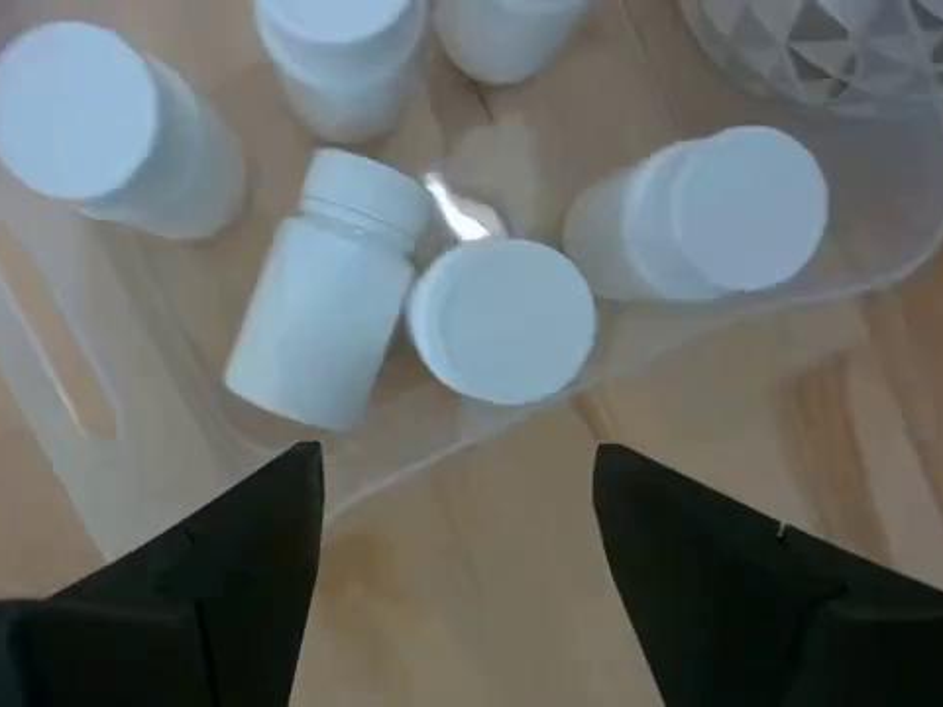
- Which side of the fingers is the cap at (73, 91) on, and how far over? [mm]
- Left by 78 mm.
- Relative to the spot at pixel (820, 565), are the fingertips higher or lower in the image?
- Higher.
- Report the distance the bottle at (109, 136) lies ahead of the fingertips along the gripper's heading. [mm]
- 42 mm.
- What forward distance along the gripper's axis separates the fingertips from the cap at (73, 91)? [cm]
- 4.4 cm.
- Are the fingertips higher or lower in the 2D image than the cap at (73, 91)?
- Lower.
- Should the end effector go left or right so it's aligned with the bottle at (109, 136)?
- Left.
